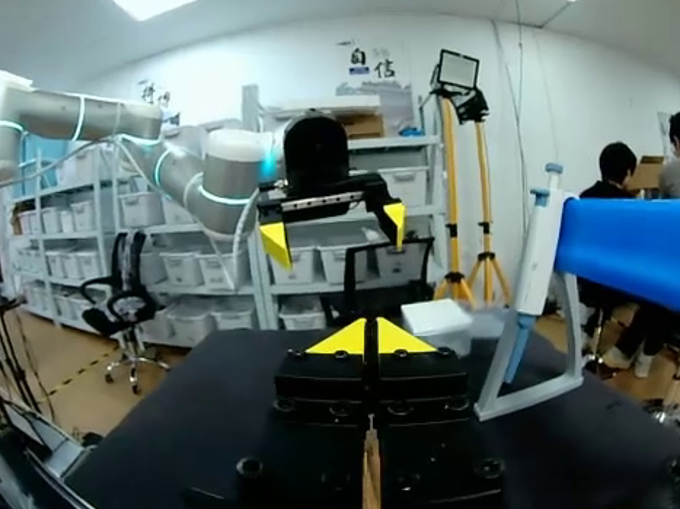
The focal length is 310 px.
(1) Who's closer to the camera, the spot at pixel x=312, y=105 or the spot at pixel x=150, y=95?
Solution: The spot at pixel x=312, y=105
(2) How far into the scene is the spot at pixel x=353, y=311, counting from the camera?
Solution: About 146 cm
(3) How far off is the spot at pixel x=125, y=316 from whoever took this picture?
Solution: About 146 cm
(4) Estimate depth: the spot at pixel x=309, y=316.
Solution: About 188 cm
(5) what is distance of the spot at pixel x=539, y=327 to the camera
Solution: About 189 cm
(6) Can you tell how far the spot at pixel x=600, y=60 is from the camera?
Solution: About 187 cm
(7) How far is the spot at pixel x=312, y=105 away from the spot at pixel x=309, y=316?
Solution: About 130 cm
